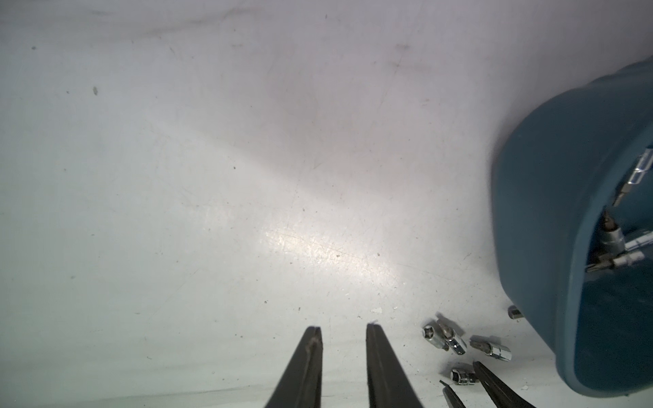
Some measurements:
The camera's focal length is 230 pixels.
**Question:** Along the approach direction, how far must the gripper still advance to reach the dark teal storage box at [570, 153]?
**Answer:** Roughly 1.3 inches.

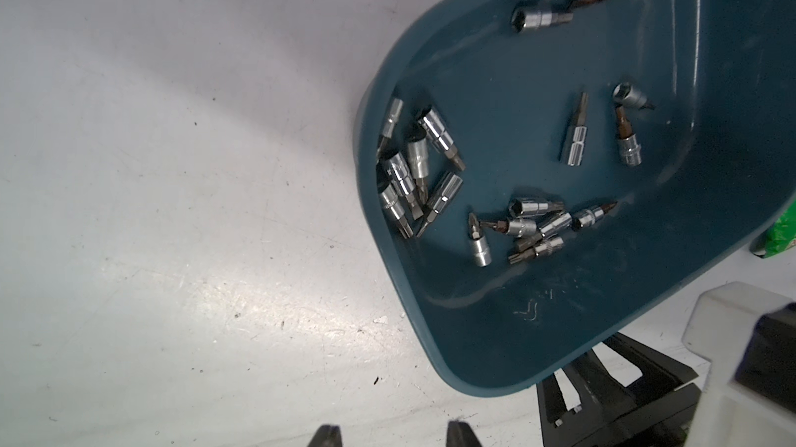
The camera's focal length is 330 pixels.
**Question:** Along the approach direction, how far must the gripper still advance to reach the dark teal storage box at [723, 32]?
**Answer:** Roughly 6.3 inches.

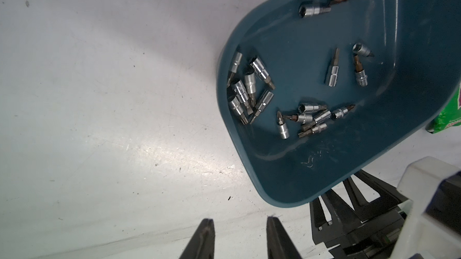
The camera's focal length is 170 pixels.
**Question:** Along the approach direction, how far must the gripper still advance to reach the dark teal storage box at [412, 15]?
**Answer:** Roughly 6.1 inches.

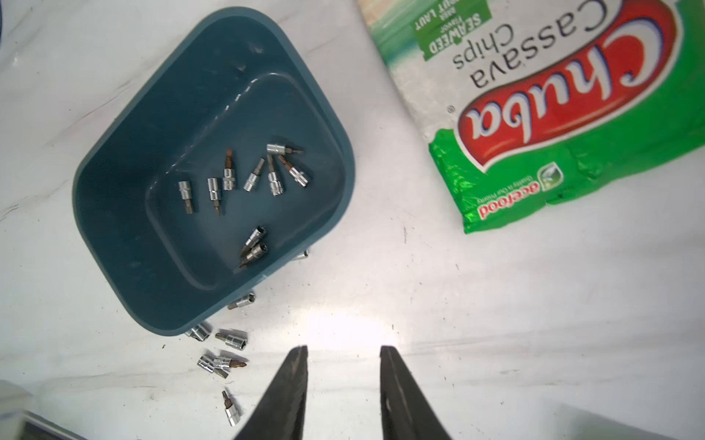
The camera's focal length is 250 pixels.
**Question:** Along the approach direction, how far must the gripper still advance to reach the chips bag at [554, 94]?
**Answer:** Roughly 5.2 inches.

